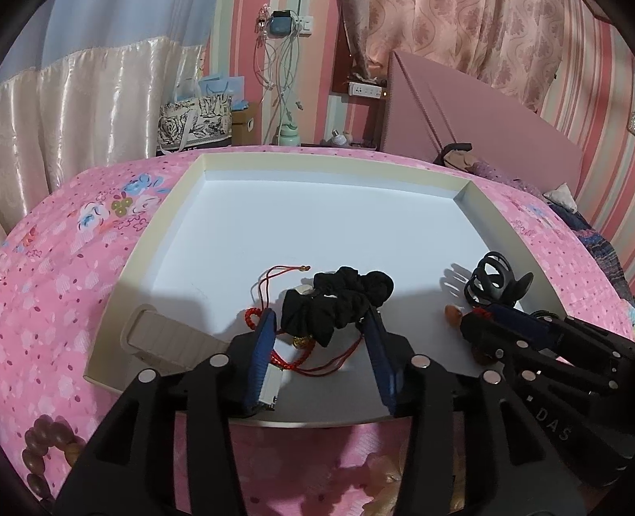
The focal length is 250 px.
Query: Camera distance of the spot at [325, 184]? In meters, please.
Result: 0.259 meters
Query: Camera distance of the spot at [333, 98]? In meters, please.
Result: 0.908 meters
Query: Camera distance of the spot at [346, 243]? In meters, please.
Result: 0.199 meters
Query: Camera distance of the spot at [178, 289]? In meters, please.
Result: 0.149 meters
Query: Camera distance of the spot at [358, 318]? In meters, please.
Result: 0.125 meters
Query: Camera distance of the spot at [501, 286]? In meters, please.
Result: 0.140 meters
